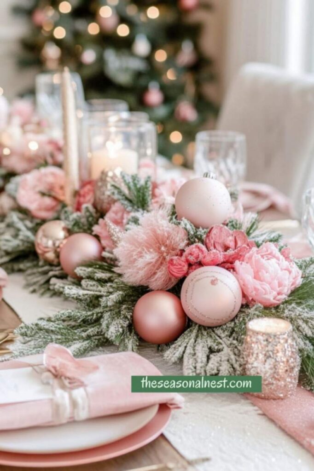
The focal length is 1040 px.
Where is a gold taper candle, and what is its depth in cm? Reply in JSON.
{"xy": [70, 137], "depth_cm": 166.5}
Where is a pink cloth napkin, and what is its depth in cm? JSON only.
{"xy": [263, 198], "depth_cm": 187.9}
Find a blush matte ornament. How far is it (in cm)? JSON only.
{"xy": [211, 296], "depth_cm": 123.1}
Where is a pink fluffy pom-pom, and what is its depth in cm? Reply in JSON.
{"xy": [150, 251], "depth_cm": 130.4}
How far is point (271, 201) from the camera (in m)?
1.854
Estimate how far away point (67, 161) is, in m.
1.648
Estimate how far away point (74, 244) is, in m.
1.451
